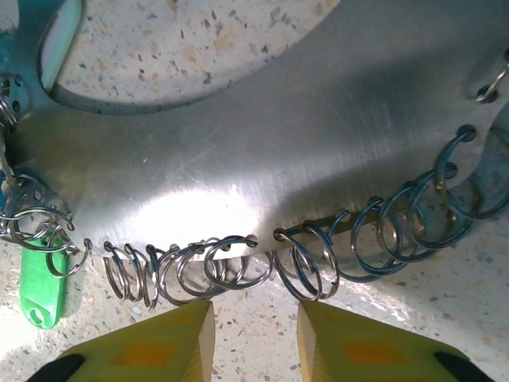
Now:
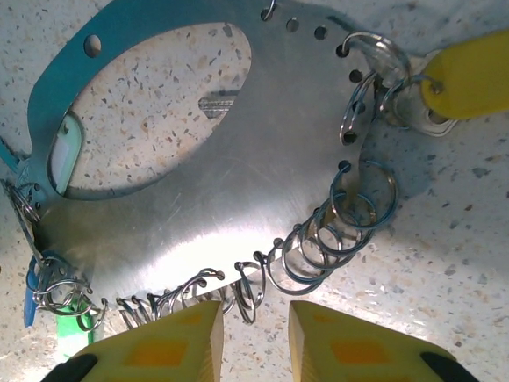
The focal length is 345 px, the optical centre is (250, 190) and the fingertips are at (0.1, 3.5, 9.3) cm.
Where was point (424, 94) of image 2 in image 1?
out of view
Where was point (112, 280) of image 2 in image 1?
[103, 219]
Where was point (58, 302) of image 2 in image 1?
[26, 231]
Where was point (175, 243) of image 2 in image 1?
[200, 190]
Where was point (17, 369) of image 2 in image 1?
out of view
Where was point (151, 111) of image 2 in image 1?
out of view
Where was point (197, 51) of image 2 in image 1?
out of view
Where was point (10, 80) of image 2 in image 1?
out of view
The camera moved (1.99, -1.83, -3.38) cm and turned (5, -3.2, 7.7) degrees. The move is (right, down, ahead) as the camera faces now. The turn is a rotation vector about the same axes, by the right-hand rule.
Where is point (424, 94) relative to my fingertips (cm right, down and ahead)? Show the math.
In image 1: out of view, so can't triangulate
Estimated depth ≈ 10.4 cm
Right of the camera = (x - centre x) · depth / focal length = (424 - 250) · 10.4 / 345 = 5.2 cm
Down from the camera = (y - centre y) · depth / focal length = (94 - 190) · 10.4 / 345 = -2.9 cm
Offset = (right, down, depth) - fingertips = (5.2, -2.9, 10.4) - (0.1, 3.5, 9.3) = (5.1, -6.4, 1.1) cm
Would closing now pinch that exact spot? no
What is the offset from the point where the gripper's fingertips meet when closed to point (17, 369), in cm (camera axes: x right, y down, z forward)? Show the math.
In image 1: out of view, so can't triangulate
Estimated depth ≈ 21.2 cm
Right of the camera ≈ -14.6 cm
Down from the camera ≈ 11.1 cm
Offset = (right, down, depth) - fingertips = (-14.6, 11.1, 21.2) - (0.1, 3.5, 9.3) = (-14.7, 7.6, 11.9) cm
Would closing now pinch that exact spot? no
